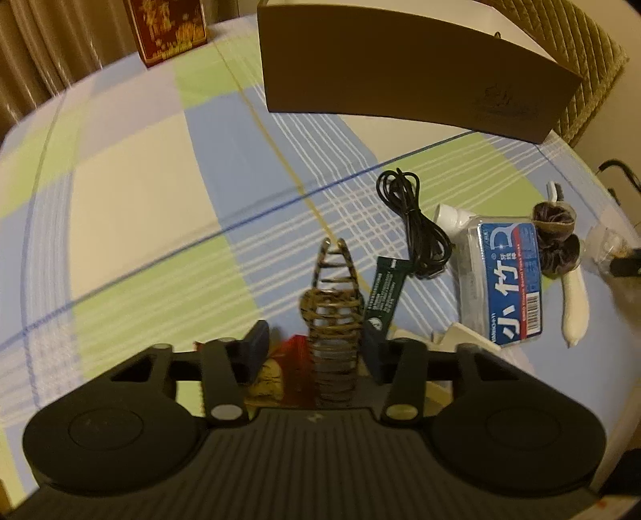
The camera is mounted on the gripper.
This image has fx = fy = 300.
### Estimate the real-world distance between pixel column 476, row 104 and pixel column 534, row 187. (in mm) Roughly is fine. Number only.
107

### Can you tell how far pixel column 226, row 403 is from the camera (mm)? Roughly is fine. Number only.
64

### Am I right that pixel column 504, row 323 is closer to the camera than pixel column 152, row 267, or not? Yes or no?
Yes

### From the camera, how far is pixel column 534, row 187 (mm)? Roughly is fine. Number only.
250

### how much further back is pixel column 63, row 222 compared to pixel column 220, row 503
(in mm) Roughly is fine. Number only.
178

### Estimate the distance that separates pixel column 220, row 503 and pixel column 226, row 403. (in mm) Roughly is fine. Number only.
31

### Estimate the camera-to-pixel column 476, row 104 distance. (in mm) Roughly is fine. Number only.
248

